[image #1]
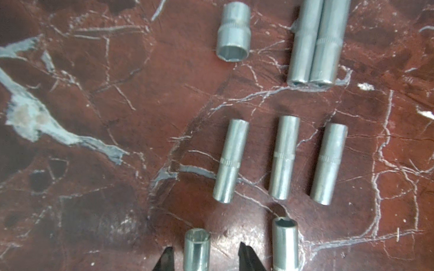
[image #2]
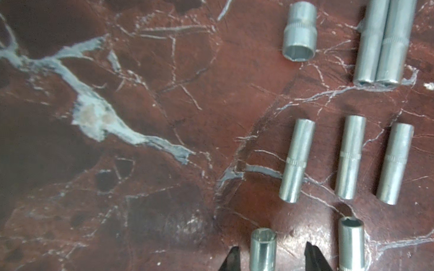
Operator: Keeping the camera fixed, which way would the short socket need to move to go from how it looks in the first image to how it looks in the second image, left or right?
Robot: Right
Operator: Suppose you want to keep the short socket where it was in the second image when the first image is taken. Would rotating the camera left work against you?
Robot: No
